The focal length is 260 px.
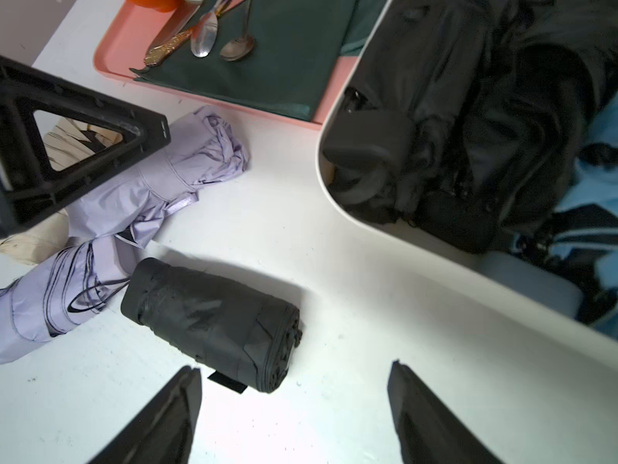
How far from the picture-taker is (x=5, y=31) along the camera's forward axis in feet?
1.253

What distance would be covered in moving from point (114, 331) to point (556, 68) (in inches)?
15.13

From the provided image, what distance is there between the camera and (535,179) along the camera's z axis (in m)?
0.152

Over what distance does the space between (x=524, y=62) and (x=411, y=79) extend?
0.070m

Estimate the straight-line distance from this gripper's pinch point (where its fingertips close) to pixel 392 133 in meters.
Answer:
0.117

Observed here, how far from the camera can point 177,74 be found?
1.010ft

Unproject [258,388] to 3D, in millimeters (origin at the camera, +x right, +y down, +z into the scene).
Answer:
(-37, 104, 184)

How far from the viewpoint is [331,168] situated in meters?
0.178

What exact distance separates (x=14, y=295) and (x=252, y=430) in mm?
249

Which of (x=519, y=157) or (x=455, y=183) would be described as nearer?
(x=519, y=157)

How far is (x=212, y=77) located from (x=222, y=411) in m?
0.323

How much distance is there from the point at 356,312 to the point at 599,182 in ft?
0.527

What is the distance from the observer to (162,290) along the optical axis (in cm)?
21.1

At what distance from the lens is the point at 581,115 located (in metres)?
0.152

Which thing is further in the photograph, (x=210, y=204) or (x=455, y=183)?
(x=210, y=204)

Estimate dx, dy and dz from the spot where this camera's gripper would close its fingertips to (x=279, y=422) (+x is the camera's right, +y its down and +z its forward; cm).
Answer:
(-1.8, 9.0, 10.9)

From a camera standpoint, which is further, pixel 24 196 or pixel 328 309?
pixel 328 309

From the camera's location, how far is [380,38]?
0.155 metres

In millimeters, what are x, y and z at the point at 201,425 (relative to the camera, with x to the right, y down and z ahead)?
(-90, 150, 212)

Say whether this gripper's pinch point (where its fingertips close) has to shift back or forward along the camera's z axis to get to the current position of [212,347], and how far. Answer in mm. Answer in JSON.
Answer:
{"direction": "forward", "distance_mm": 93}

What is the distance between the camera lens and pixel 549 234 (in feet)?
0.537

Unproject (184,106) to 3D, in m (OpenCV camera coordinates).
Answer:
(-0.151, -0.141, 0.303)

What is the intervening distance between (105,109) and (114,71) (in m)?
0.311

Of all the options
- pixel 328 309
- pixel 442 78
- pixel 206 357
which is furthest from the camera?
pixel 328 309

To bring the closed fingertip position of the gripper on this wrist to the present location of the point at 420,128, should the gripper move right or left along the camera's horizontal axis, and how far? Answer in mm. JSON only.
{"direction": "right", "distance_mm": 64}

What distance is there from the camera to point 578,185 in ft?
0.503

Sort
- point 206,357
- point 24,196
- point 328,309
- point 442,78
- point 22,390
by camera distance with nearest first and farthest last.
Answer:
point 24,196 → point 442,78 → point 206,357 → point 328,309 → point 22,390
